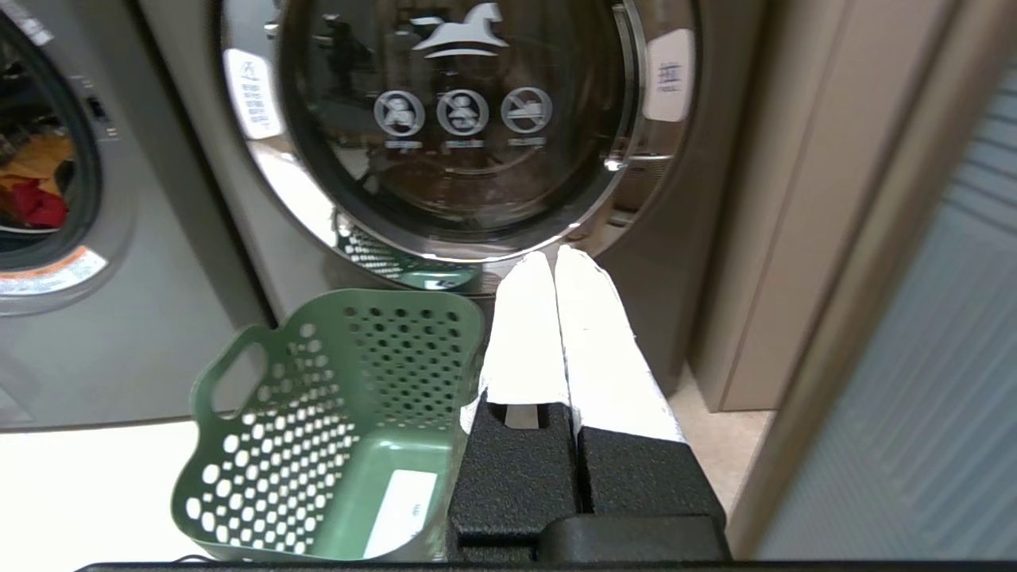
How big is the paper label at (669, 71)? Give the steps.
Physical size ≈ 9.4 cm
Edges: (667, 121), (672, 31)
Apparent size = √((672 − 667)² + (121 − 31)²) = 90 px
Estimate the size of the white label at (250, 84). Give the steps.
Physical size ≈ 9.4 cm
Edges: (244, 51), (261, 138)
Apparent size = √((261 − 244)² + (138 − 51)²) = 89 px
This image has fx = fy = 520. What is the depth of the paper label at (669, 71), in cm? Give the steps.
Depth = focal length × physical size / apparent size = 520 × 9.4 / 90 = 54.3 cm
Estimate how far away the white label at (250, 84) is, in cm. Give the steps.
Depth = focal length × physical size / apparent size = 520 × 9.4 / 89 = 54.9 cm
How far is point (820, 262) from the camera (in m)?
0.72
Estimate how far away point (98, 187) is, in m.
0.71
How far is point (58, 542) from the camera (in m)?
0.80
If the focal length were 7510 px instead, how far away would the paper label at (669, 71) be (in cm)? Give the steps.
Depth = focal length × physical size / apparent size = 7510 × 9.4 / 90 = 784.4 cm
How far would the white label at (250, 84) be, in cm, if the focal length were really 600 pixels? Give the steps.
Depth = focal length × physical size / apparent size = 600 × 9.4 / 89 = 63.4 cm
